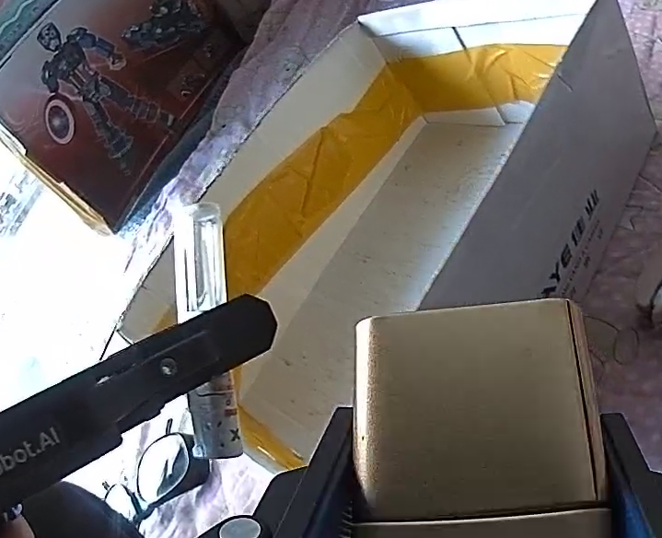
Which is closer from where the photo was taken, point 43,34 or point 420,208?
point 420,208

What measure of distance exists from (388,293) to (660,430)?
0.699 ft

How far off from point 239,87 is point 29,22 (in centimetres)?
37.8

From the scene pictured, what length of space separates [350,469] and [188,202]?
2.133 ft

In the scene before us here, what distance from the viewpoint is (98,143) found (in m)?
0.836

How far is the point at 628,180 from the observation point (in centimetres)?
31.1

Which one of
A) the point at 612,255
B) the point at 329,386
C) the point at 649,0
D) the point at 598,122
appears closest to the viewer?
the point at 598,122

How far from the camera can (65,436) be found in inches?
4.32

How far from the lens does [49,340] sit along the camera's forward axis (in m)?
0.808

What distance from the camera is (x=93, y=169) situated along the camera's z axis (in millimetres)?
828

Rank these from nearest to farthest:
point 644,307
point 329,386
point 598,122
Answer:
point 644,307, point 598,122, point 329,386

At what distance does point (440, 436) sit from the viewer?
0.097 m

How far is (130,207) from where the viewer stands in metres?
0.870

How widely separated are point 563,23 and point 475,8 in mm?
64

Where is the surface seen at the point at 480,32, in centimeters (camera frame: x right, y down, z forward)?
(9.7, -16.6, 36.2)

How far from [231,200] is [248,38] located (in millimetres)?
712

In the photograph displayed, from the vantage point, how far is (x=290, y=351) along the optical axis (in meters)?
0.426

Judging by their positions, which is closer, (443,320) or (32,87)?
(443,320)

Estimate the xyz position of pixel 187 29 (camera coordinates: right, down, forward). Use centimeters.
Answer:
(-27.7, -41.9, 93.6)

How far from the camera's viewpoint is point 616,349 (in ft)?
0.876

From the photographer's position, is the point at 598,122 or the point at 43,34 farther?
the point at 43,34

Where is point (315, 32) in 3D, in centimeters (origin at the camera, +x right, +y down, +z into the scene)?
(-3.7, -34.9, 80.0)

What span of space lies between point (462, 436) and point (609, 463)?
2.8 cm
